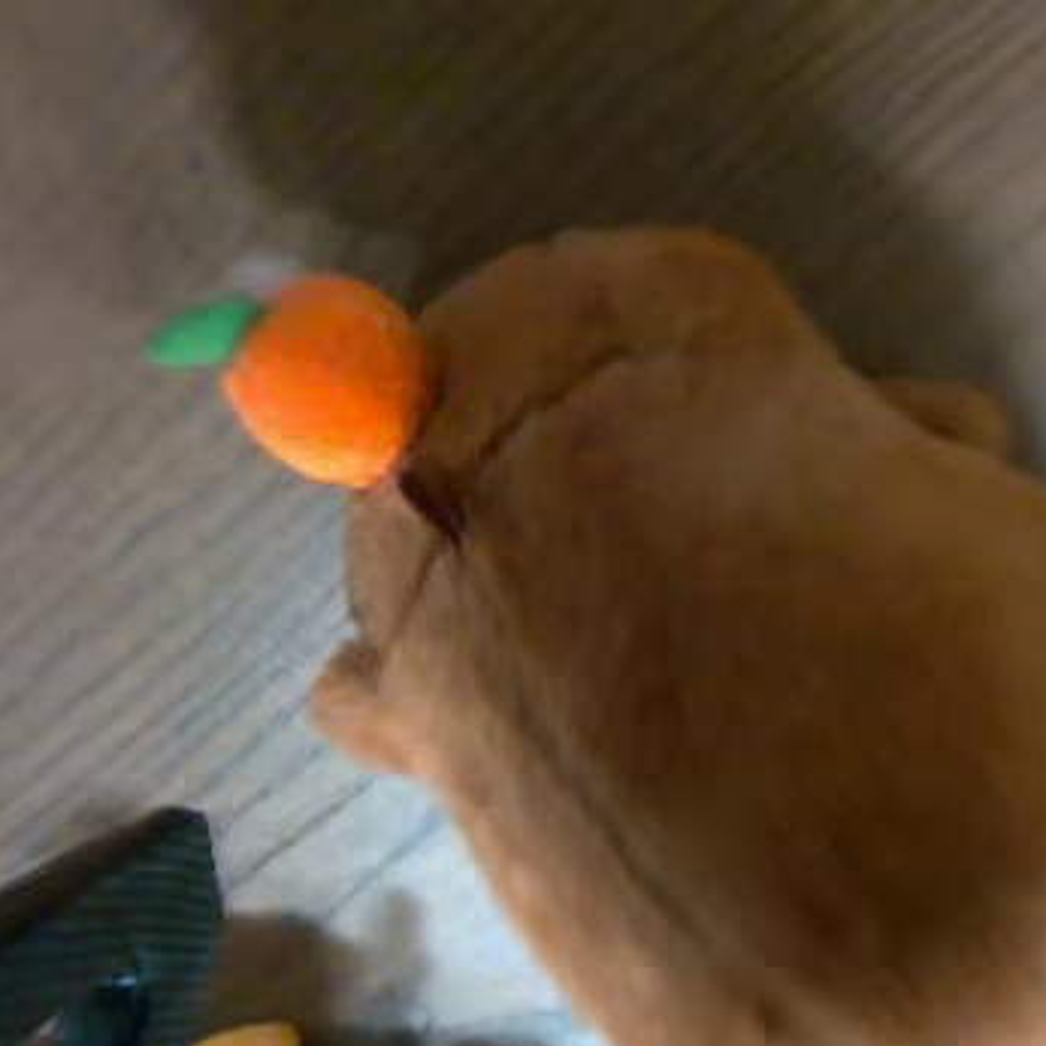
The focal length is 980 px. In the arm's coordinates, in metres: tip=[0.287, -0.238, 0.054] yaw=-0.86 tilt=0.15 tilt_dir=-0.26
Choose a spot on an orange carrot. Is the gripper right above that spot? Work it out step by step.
Orange carrot: at (328, 376)
Spot straight below the gripper: (657, 900)
Offset right in the image: about -0.028 m
Offset up in the image: about 0.048 m
Image right, in the arm's axes = (cos(yaw), sin(yaw)) = (cos(-0.86), sin(-0.86)) = (0.652, -0.758)
Image up, in the arm's axes = (-sin(yaw), cos(yaw)) = (0.758, 0.652)
Move = offset right * image right + offset up * image up = -0.028 * (0.652, -0.758) + 0.048 * (0.758, 0.652) = (0.018, 0.053) m
Target = tip + move = (0.287, -0.238) + (0.018, 0.053) = (0.305, -0.185) m
Distance to move = sqrt(0.018^2 + 0.053^2) = 0.056 m
Lined up (within 0.02 m)? 0.056 >= 0.02, so no
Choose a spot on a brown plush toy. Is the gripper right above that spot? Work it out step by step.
Brown plush toy: at (760, 666)
Spot straight below the gripper: (657, 900)
Offset right in the image: about 0.009 m
Offset up in the image: about 0.025 m
Image right, in the arm's axes = (cos(yaw), sin(yaw)) = (cos(-0.86), sin(-0.86)) = (0.652, -0.758)
Image up, in the arm's axes = (-sin(yaw), cos(yaw)) = (0.758, 0.652)
Move = offset right * image right + offset up * image up = 0.009 * (0.652, -0.758) + 0.025 * (0.758, 0.652) = (0.025, 0.009) m
Target = tip + move = (0.287, -0.238) + (0.025, 0.009) = (0.312, -0.229) m
Distance to move = sqrt(0.025^2 + 0.009^2) = 0.027 m
Lined up (within 0.02 m)? 0.027 >= 0.02, so no
